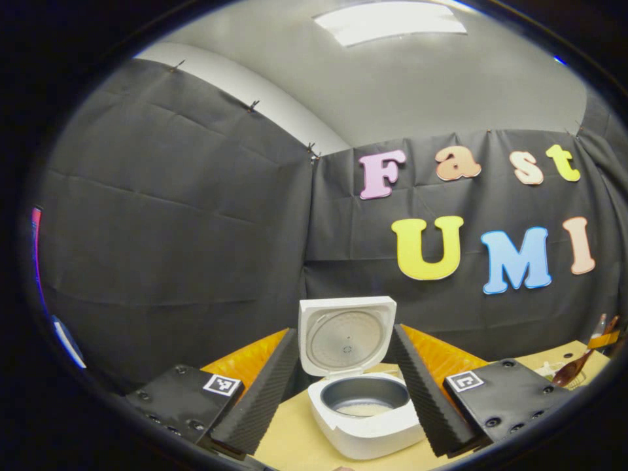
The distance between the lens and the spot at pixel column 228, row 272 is 0.88 metres.
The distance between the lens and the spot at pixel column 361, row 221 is 1.16 metres.
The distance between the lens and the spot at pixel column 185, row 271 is 0.71 metres.
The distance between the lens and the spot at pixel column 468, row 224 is 0.79 metres.
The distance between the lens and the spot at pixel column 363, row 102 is 2.21 metres.
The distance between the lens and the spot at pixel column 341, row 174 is 1.36 metres.
